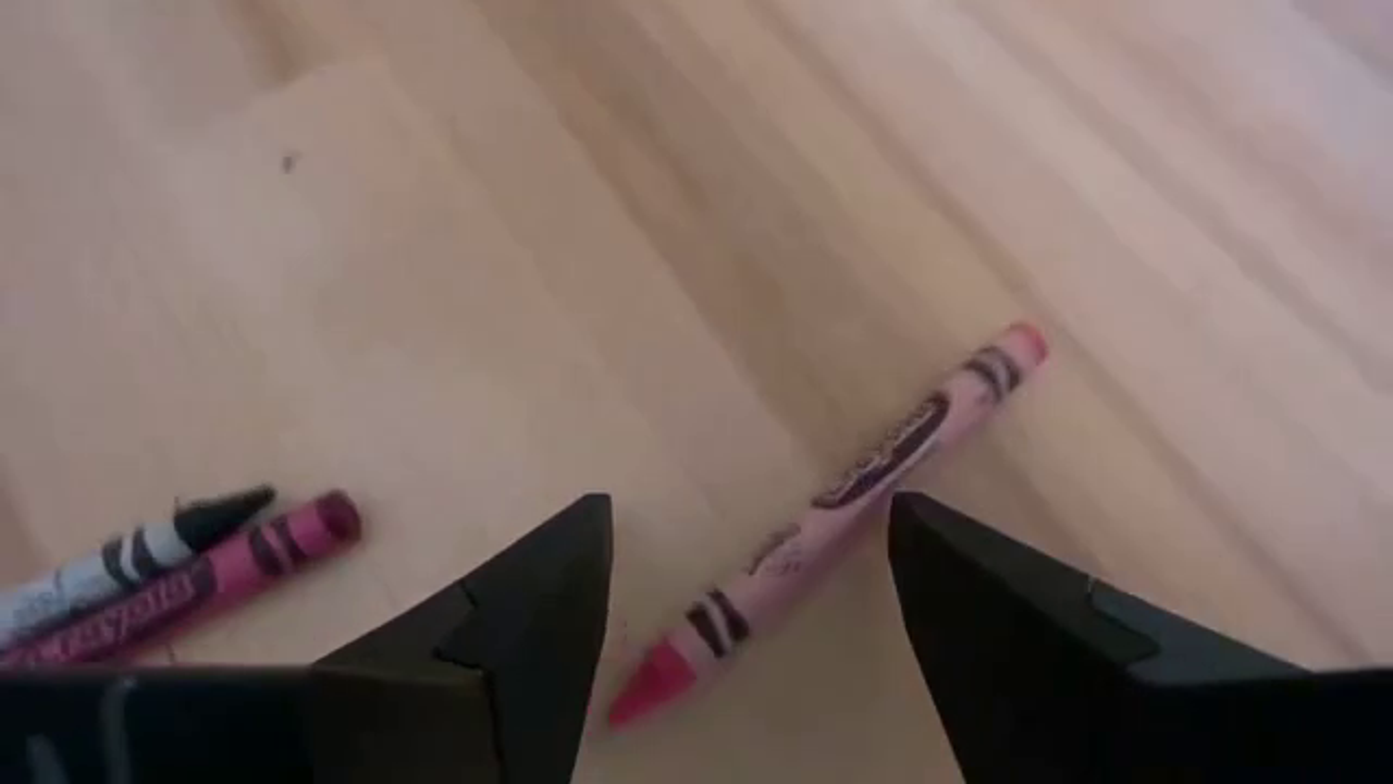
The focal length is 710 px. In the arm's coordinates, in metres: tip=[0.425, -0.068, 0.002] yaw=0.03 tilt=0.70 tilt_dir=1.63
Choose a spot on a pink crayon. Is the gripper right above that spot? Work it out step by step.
Pink crayon: pixel (839, 523)
Where the gripper would land: (755, 523)
Error right in the image ~ 0.014 m
Error up in the image ~ 0.001 m
Image right, in the arm's axes = (cos(yaw), sin(yaw)) = (cos(0.03), sin(0.03)) = (1.000, 0.030)
Image up, in the arm's axes = (-sin(yaw), cos(yaw)) = (-0.030, 1.000)
Move = error right * image right + error up * image up = 0.014 * (1.000, 0.030) + 0.001 * (-0.030, 1.000) = (0.014, 0.001) m
New position = tip + move = (0.425, -0.068) + (0.014, 0.001) = (0.439, -0.067) m
Length of the move = sqrt(0.014**2 + 0.001**2) = 0.014 m
Lined up (within 0.02 m)? 0.014 < 0.02, so yes
